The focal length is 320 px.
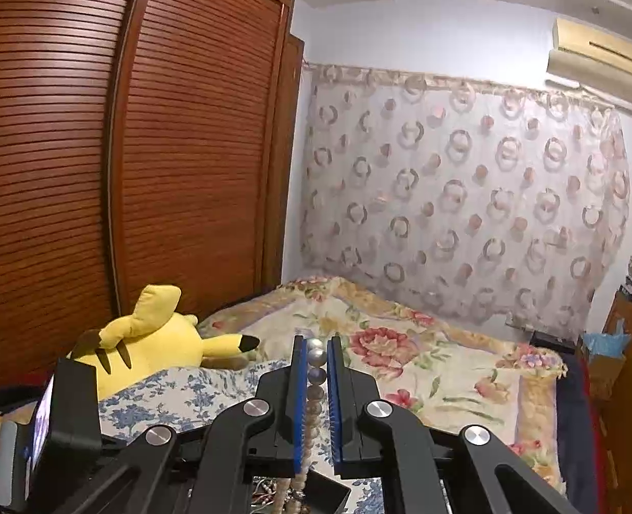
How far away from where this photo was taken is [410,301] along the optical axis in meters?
2.119

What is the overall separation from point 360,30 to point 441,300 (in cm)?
205.4

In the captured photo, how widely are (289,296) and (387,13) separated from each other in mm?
2102

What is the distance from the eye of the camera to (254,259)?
143.3 cm

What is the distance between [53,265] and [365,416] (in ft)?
3.137

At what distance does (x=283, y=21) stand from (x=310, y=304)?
1.289 metres

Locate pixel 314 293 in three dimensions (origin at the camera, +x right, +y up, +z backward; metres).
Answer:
(-0.006, -0.163, -1.424)

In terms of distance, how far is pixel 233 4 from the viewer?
88.1cm

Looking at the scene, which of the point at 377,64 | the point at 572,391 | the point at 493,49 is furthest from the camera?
the point at 377,64

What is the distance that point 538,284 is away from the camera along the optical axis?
5.346 ft

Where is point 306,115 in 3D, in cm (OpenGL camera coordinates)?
(-7.5, 107.1, -221.0)

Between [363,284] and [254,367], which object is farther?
[363,284]

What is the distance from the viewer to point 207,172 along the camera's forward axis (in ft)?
3.515

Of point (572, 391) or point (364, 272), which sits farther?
point (364, 272)

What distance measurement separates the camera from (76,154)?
2.140ft

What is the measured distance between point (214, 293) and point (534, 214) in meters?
1.836

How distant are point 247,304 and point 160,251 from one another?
0.443 meters

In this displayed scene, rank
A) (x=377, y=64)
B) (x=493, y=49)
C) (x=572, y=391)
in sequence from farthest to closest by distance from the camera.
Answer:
1. (x=377, y=64)
2. (x=493, y=49)
3. (x=572, y=391)

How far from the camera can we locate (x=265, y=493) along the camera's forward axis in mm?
286

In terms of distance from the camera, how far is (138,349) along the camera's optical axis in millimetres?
653

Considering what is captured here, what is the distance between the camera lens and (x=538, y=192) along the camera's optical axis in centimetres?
154.1

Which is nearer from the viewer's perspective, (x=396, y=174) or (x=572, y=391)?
(x=572, y=391)

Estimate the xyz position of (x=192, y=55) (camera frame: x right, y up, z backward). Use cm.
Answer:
(-41.2, 67.9, -84.1)
